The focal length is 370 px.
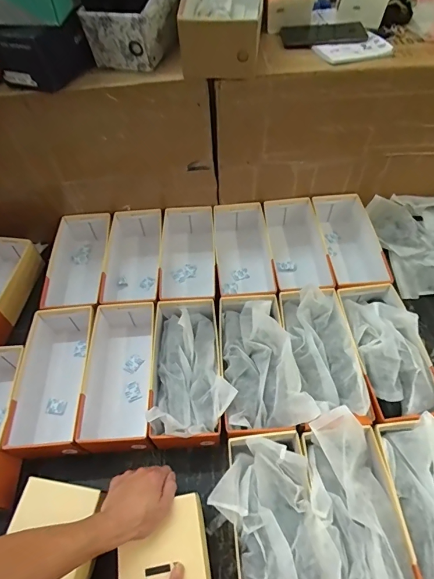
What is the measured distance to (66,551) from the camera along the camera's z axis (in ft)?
1.47

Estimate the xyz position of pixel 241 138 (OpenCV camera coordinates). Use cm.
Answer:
(5.4, -33.2, 81.8)

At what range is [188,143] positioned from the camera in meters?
0.87

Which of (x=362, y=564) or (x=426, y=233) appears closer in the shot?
(x=362, y=564)

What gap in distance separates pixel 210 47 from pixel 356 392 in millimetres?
643

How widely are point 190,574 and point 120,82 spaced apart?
0.84 meters

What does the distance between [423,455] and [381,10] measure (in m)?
0.85

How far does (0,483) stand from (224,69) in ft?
2.71

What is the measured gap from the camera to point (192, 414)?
0.65m

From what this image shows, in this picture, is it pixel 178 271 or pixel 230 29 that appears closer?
pixel 230 29

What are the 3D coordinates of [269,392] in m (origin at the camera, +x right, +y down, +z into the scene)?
(0.096, 0.190, 0.684)

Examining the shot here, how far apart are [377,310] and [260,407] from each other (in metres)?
0.31

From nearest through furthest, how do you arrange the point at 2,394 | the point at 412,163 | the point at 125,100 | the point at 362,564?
1. the point at 362,564
2. the point at 125,100
3. the point at 2,394
4. the point at 412,163

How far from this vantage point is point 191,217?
98.3 cm

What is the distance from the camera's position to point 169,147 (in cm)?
87.4

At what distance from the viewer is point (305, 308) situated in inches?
30.35

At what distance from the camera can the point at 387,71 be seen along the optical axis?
69.5 cm

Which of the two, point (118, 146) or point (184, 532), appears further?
point (118, 146)

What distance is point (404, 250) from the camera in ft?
3.09

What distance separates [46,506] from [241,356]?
40.1 centimetres

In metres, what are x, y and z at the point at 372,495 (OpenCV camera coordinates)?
(0.237, 0.315, 0.568)

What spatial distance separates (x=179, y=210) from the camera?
96.4cm

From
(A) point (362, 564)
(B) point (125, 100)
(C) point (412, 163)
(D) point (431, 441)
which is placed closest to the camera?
(A) point (362, 564)
